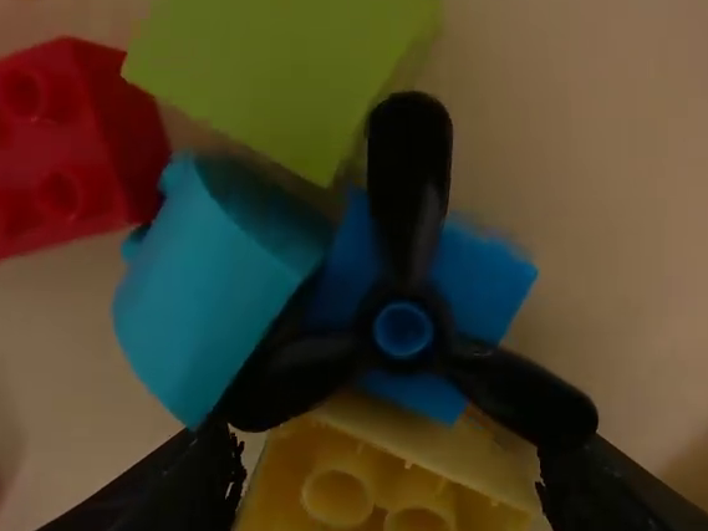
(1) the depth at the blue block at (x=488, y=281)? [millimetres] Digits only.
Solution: 74
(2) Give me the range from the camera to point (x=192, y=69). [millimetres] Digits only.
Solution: 67
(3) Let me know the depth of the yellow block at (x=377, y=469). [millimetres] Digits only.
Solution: 83
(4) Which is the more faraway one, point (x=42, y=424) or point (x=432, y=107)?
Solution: point (x=42, y=424)
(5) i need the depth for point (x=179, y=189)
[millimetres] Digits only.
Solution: 78
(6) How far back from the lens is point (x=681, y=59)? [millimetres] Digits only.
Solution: 79
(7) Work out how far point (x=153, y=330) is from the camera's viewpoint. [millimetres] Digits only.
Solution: 74
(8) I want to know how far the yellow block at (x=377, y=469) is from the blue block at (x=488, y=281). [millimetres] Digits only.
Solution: 37
